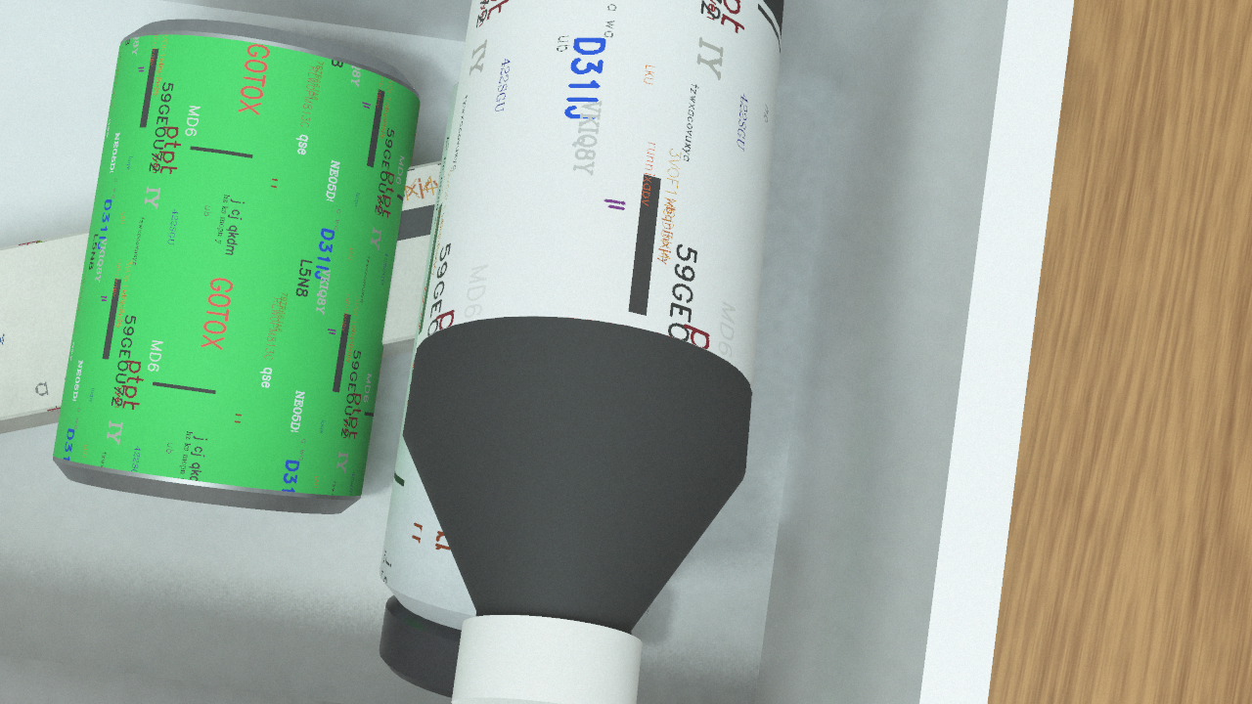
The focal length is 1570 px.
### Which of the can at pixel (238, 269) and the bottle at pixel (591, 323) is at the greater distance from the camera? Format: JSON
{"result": "can"}

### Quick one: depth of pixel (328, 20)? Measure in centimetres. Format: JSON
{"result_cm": 42.9}

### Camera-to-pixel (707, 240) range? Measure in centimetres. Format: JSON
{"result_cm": 26.1}

